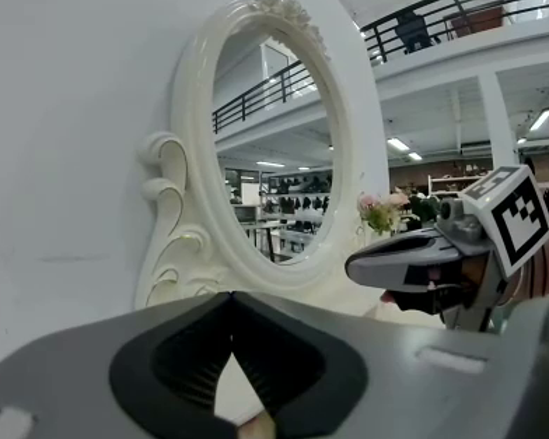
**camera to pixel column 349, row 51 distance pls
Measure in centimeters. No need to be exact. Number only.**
76

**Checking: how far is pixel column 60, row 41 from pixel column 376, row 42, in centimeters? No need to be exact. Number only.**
396

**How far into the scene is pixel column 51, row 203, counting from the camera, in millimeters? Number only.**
171

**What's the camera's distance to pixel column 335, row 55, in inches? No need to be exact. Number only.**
25

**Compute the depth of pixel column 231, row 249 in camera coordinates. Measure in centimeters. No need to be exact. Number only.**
32

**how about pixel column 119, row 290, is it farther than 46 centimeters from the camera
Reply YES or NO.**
NO.

